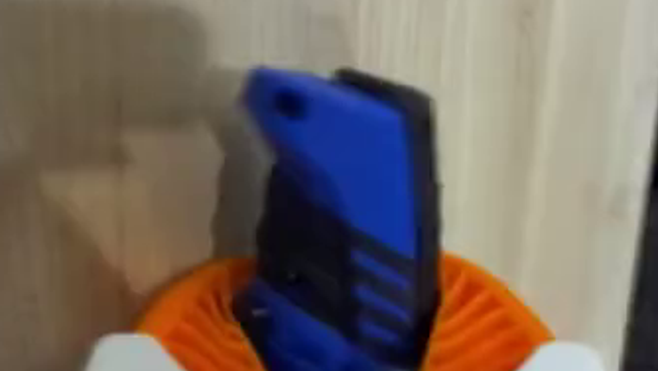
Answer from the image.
What's the depth to the spot at pixel <491, 62>? In cm, please.
Answer: 24.9 cm
Give the 3D distance separating the spot at pixel <111, 285> and the spot at pixel <341, 360>. In cm, please.
Answer: 6.0 cm
Quick one: depth of the spot at pixel <263, 302>? In cm, please.
Answer: 17.6 cm
